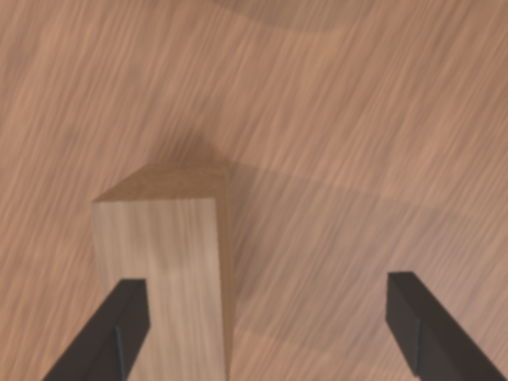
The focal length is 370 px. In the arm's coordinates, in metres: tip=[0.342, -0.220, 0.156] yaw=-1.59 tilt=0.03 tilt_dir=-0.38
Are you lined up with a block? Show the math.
Block: pixel (180, 275)
Going straight down, the gripper lands at: (262, 202)
Error right in the picture ≈ -0.030 m
Error up in the picture ≈ -0.005 m
Picture right, in the arm's axes = (cos(yaw), sin(yaw)) = (cos(-1.59), sin(-1.59)) = (-0.019, -1.000)
Picture up, in the arm's axes = (-sin(yaw), cos(yaw)) = (1.000, -0.019)
Move = error right * picture right + error up * picture up = -0.030 * (-0.019, -1.000) + (-0.005) * (1.000, -0.019) = (-0.004, 0.030) m
Target = tip + move = (0.342, -0.220) + (-0.004, 0.030) = (0.338, -0.190) m
Distance to move = sqrt((-0.004)^2 + 0.030^2) = 0.030 m
Lined up (within 0.02 m)? 0.030 >= 0.02, so no
